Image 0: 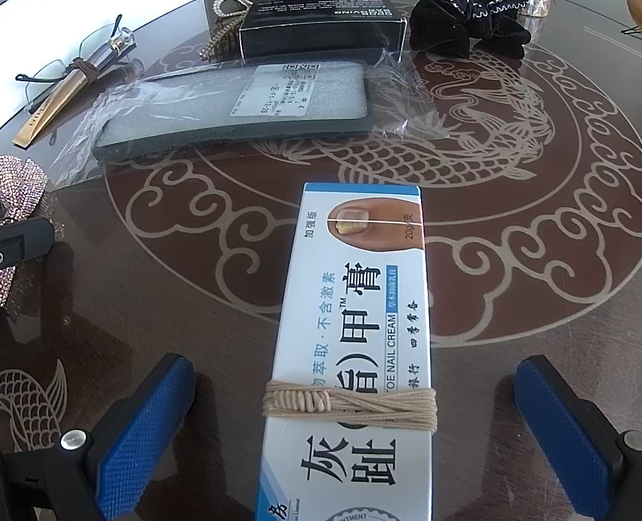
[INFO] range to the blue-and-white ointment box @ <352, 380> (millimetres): 89
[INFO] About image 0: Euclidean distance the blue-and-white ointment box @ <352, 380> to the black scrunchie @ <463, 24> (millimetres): 238
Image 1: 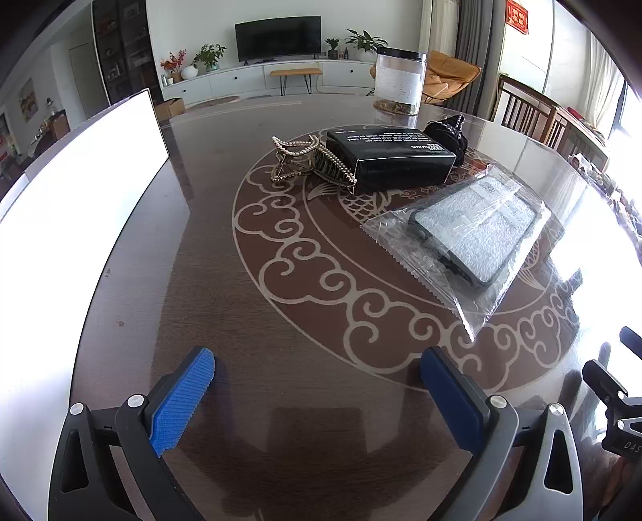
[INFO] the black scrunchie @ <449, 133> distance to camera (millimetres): 190
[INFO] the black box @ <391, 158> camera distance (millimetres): 161
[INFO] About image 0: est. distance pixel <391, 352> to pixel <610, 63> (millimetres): 363
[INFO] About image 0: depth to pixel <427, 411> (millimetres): 82
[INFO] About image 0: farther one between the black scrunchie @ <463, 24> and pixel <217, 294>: black scrunchie @ <463, 24>
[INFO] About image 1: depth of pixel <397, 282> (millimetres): 139
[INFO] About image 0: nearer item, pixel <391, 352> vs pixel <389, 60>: pixel <391, 352>
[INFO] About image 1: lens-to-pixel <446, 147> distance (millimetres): 194
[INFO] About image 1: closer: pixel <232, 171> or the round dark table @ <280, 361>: round dark table @ <280, 361>
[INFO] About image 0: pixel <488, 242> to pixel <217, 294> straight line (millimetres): 106
